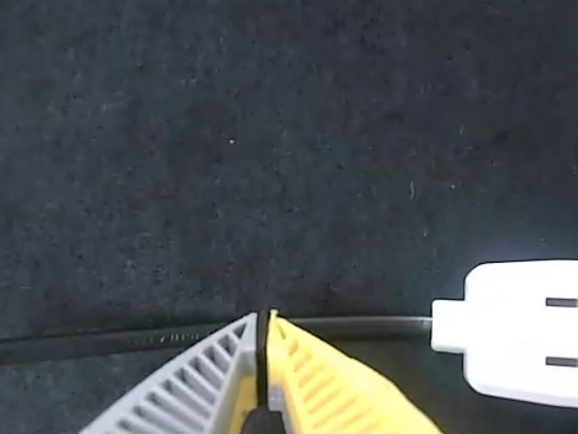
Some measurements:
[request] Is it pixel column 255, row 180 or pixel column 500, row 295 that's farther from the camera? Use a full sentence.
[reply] Comparing how far pixel column 255, row 180 and pixel column 500, row 295 are from the camera, the farther is pixel column 255, row 180.
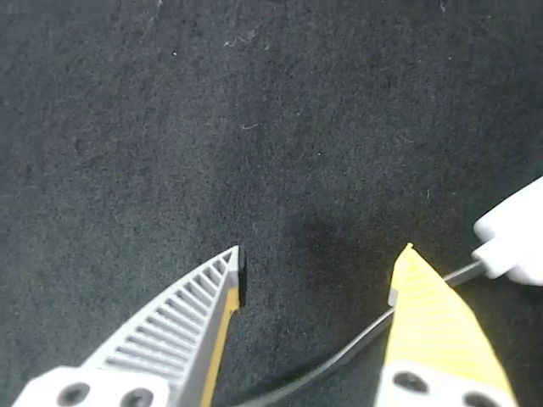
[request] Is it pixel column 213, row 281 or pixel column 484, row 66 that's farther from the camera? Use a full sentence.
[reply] Comparing how far pixel column 213, row 281 and pixel column 484, row 66 are from the camera, the farther is pixel column 484, row 66.
